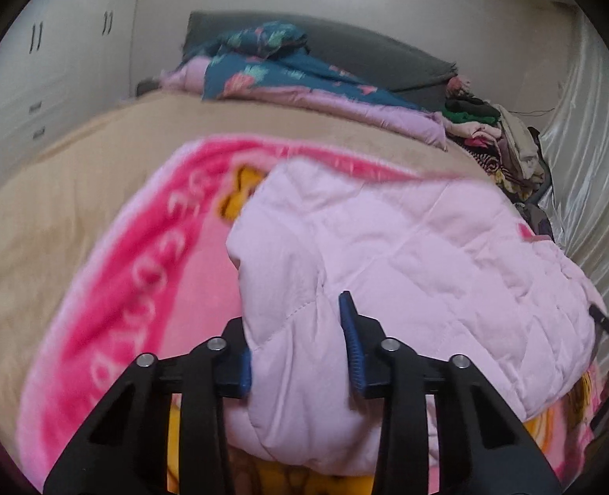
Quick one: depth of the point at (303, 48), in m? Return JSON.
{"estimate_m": 1.211}
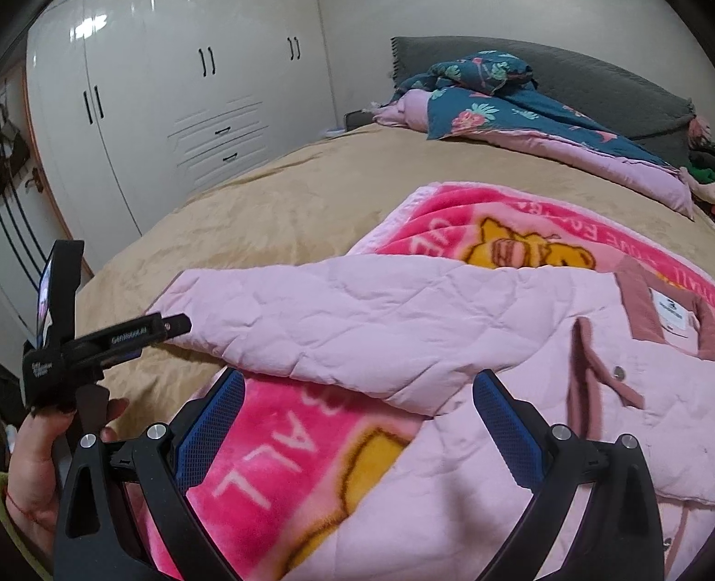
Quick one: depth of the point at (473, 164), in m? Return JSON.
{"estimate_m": 0.733}
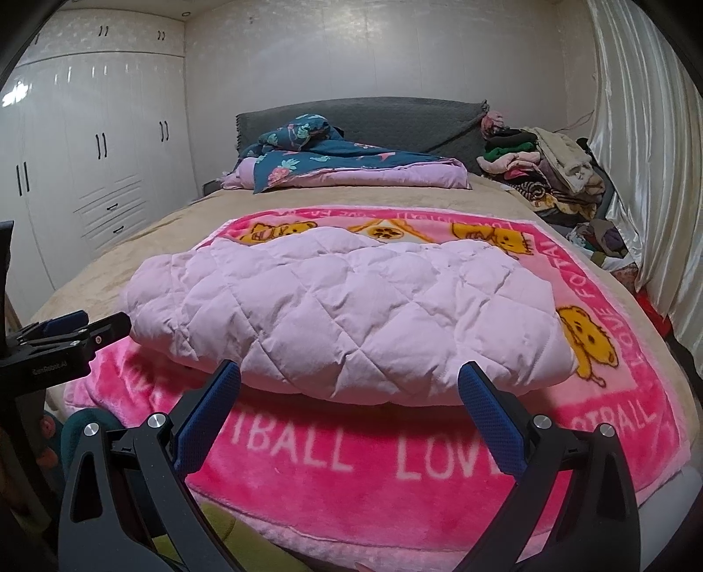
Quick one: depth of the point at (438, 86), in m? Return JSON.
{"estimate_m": 1.714}
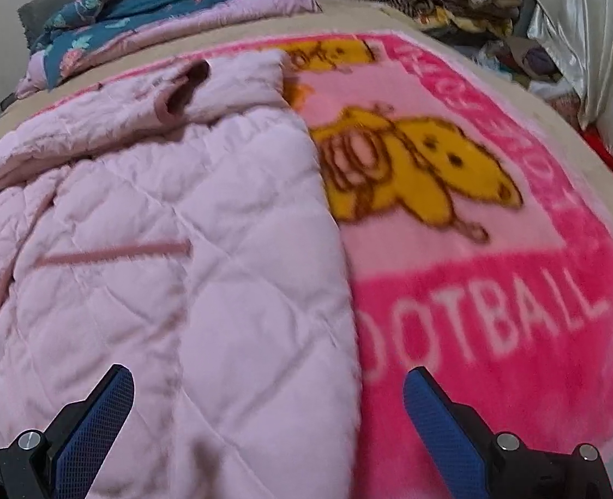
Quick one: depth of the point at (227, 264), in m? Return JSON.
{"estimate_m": 0.190}
